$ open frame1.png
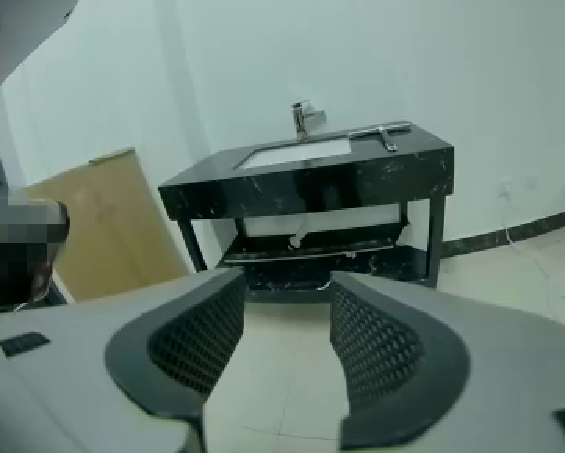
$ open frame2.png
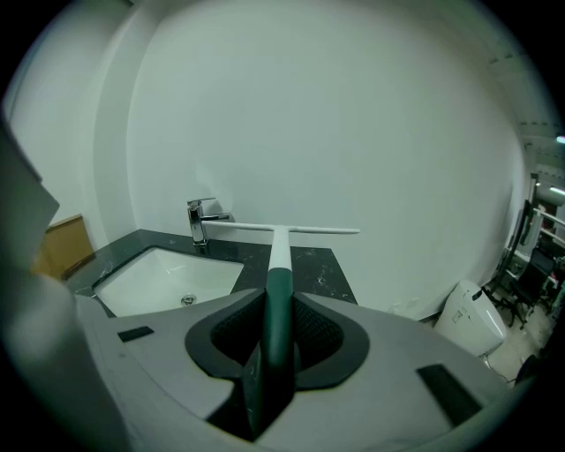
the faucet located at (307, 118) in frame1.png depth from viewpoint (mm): 986
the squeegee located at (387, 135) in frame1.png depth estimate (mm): 674
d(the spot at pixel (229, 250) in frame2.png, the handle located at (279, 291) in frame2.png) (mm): 393
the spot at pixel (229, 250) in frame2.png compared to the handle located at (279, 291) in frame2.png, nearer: handle located at (279, 291) in frame2.png
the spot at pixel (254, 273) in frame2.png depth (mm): 342
